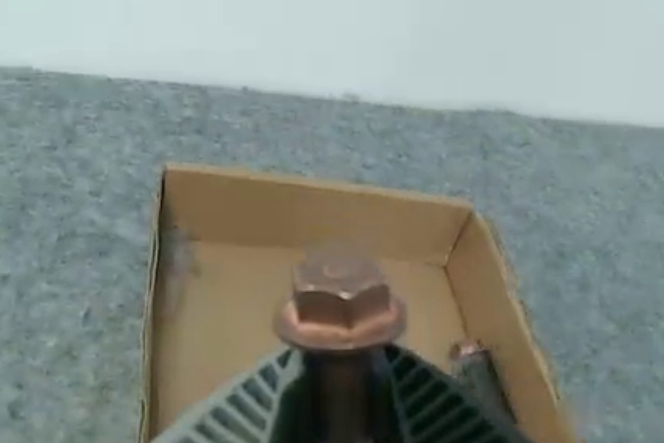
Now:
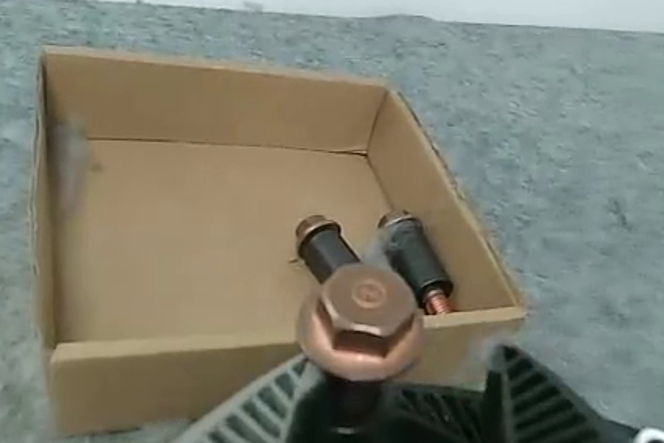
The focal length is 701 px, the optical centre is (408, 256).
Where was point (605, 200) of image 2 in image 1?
out of view
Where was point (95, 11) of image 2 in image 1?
[207, 98]
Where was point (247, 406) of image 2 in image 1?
on the gripper
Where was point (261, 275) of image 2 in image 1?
hidden
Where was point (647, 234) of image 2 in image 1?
out of view
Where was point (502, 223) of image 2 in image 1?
[570, 347]
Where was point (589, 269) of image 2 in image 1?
[654, 405]
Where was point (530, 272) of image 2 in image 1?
[594, 404]
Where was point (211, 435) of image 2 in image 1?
on the gripper
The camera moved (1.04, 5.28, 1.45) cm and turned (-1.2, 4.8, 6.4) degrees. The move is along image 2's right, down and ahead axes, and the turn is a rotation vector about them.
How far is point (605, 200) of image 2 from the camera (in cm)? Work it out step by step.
Same point in image 1: out of view, so can't triangulate
Depth ≈ 42.9 cm
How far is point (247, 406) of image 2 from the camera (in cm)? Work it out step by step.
Same point in image 1: it moves with the camera, so can't triangulate
Depth ≈ 10.9 cm
